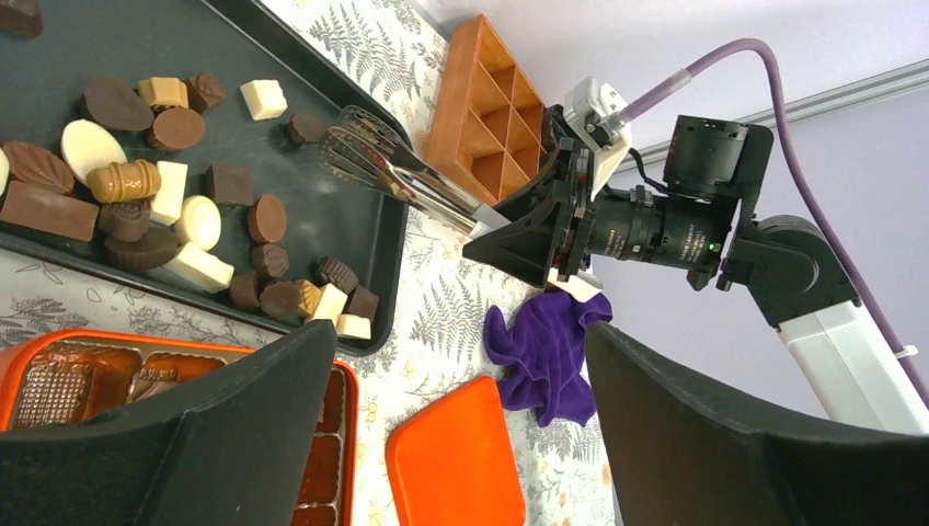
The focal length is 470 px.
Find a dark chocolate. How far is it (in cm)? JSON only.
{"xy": [43, 210], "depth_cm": 23.3}
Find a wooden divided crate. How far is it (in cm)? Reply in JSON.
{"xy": [485, 136], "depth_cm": 58.0}
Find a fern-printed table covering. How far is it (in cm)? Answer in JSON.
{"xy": [373, 35], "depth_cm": 50.1}
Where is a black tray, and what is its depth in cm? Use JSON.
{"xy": [130, 38], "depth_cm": 29.8}
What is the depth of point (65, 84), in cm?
26.5
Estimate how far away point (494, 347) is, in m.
0.572
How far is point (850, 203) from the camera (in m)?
0.765
